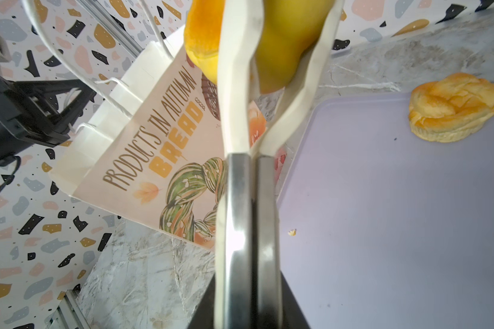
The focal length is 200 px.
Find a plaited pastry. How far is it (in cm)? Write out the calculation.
Location: (453, 104)
Endpoints: (448, 76), (468, 135)
Size in the image = √((468 - 448)² + (135 - 76)²) = 62 px
Physical size ≈ 7.4 cm
Distance = focal length · physical size / size in the image = 200 · 7.4 / 62 = 23.9 cm
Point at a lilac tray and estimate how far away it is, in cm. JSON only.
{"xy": [409, 256], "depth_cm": 23.3}
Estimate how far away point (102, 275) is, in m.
0.553
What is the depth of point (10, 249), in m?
0.521
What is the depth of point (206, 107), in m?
0.231
